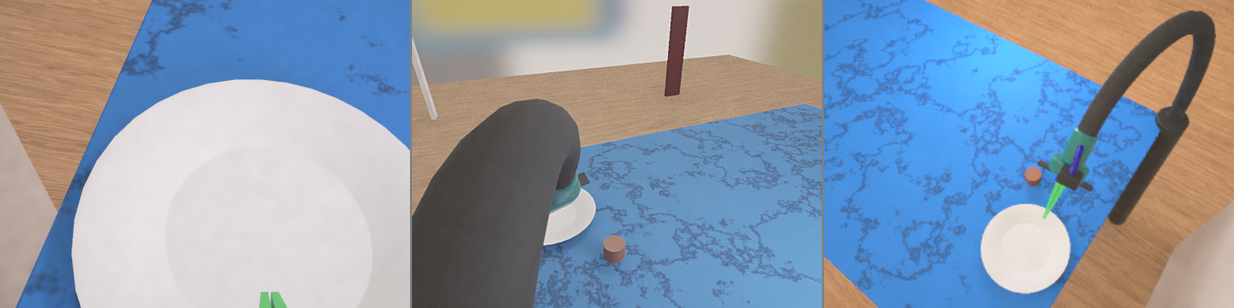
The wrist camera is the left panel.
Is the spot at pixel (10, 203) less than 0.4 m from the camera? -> No.
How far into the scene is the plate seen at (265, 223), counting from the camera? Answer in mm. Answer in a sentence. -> The plate seen at (265, 223) sits 233 mm from the camera.
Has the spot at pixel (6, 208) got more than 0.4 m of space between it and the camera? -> Yes.
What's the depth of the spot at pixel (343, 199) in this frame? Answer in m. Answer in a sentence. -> The estimated depth of the spot at pixel (343, 199) from the camera is 0.244 m.
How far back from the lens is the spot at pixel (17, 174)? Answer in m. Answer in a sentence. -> The distance from the camera to the spot at pixel (17, 174) is 0.814 m.
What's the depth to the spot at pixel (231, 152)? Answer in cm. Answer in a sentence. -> The spot at pixel (231, 152) sits 25.8 cm from the camera.
